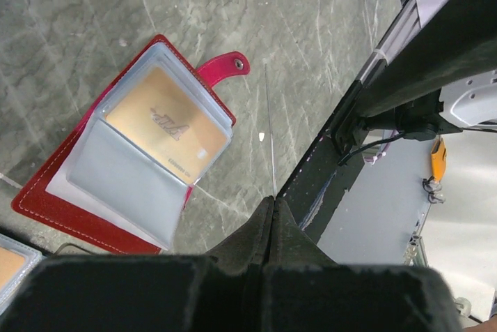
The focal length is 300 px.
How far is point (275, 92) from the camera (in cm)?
34.6
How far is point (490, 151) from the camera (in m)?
0.848
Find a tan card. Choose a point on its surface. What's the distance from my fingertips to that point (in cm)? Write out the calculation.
Where the fingertips would meet: at (275, 204), depth ≈ 14.9 cm
Tan card: at (156, 116), depth ≈ 22.7 cm
Forward = object depth - fingertip depth = 22.7 - 14.9 = 7.8 cm
Right of the fingertips ≈ -9.4 cm
Down from the fingertips ≈ -5.7 cm
Total distance = √(forward² + right² + down²) = √(7.8² + (-9.4)² + (-5.7)²) = 13.5 cm
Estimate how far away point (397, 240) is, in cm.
72.7
